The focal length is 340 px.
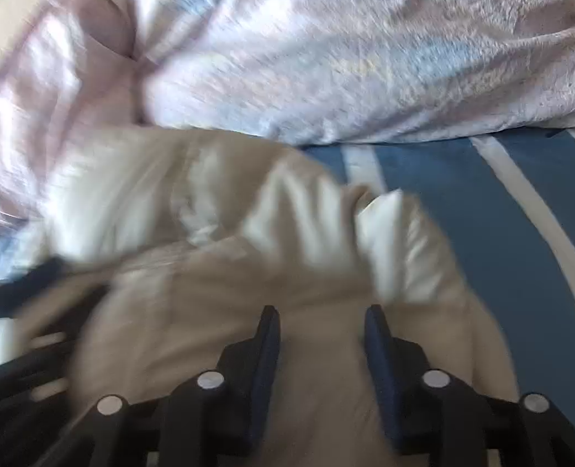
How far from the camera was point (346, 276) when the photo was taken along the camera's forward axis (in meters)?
0.13

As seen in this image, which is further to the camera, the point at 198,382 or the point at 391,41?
the point at 391,41

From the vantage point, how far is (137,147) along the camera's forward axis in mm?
164

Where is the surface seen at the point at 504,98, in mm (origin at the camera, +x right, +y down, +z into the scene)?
(205, -132, 258)

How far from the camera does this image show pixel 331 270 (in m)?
0.13

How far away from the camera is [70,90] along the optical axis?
33.7cm

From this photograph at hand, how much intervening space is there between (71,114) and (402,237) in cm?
42.2

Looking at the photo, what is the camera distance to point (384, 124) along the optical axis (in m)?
0.29

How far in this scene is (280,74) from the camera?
28.7 cm

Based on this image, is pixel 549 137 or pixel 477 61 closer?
pixel 477 61

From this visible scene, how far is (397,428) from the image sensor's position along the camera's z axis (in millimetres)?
66

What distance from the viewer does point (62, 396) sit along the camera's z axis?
9.5 centimetres

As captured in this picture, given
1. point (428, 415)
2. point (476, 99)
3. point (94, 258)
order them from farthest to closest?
point (476, 99), point (94, 258), point (428, 415)

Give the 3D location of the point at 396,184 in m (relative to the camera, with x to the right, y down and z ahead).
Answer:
(0.092, -0.042, 0.274)

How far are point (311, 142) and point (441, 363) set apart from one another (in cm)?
26.6

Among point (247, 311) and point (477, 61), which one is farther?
point (477, 61)

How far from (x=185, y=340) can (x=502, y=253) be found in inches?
7.87

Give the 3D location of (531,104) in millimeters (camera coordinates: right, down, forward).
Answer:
(241, -132, 257)

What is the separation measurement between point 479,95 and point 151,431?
33.3cm

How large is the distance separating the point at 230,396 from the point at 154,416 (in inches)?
0.80

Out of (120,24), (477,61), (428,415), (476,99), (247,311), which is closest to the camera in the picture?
(428,415)

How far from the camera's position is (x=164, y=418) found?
6.5 cm

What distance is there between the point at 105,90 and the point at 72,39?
0.09 m
